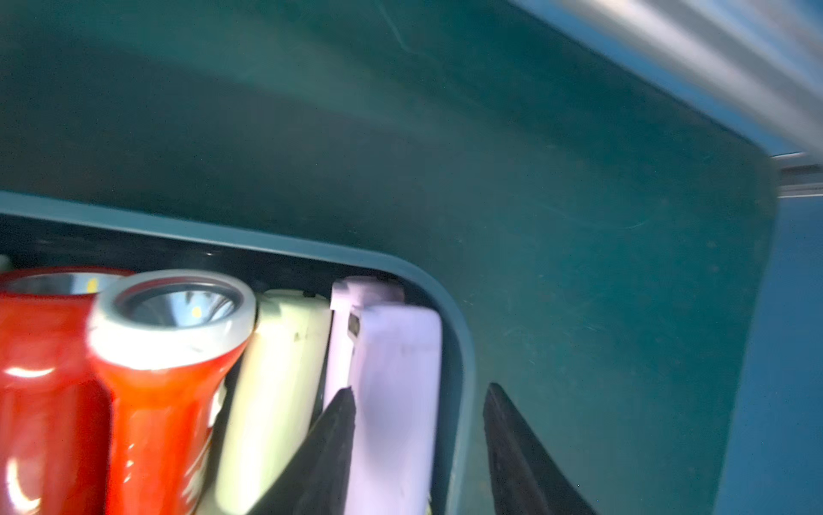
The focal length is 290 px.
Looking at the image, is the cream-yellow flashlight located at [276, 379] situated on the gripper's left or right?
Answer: left
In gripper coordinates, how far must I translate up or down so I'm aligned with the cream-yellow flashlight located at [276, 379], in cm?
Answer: down: 2.3
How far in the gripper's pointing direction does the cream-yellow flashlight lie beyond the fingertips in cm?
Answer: 3.2
